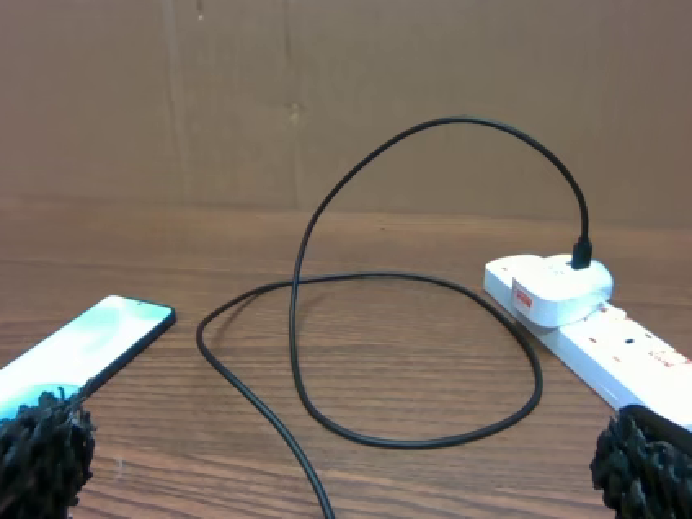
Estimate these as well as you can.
**How far should I advance the hand so its fingertips are level with the phone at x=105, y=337?**
Looks like 0.265 m.

**Left/right offset of the phone with respect to the end effector?**
Just about 0.196 m left.

